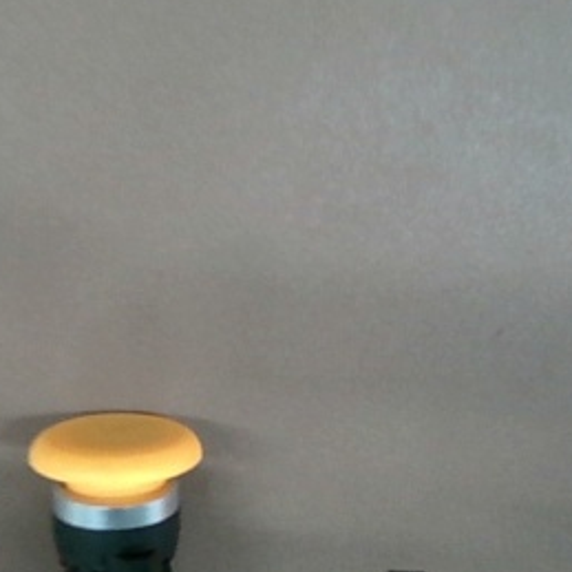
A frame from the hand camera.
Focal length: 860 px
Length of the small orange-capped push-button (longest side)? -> 0.037 m
